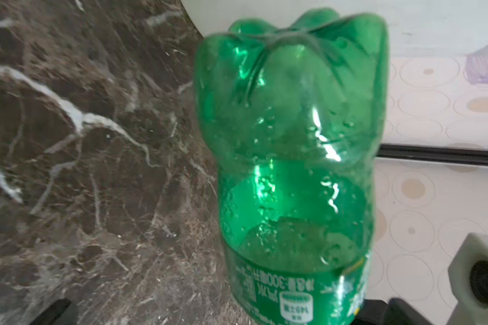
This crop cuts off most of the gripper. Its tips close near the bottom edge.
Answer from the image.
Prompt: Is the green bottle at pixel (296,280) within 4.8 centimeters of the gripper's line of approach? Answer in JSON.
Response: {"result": true}

